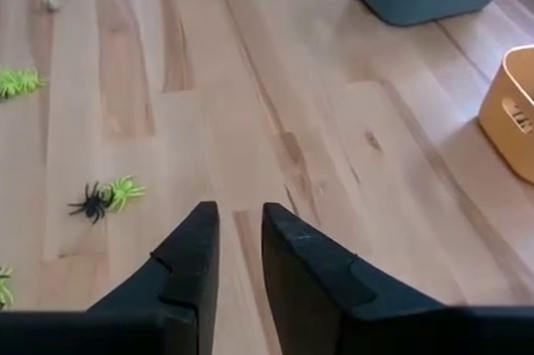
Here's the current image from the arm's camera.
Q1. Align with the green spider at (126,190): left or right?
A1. The green spider at (126,190)? left.

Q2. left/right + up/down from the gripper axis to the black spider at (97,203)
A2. Move the gripper 0.090 m to the left and 0.082 m down.

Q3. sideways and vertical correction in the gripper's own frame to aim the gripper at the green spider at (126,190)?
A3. Aligning the claw with the green spider at (126,190) in the gripper's frame takes 0.071 m to the left and 0.076 m down.

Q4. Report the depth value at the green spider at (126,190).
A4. Maybe 0.307 m.

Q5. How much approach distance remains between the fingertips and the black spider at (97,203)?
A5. About 0.174 m along the axis.

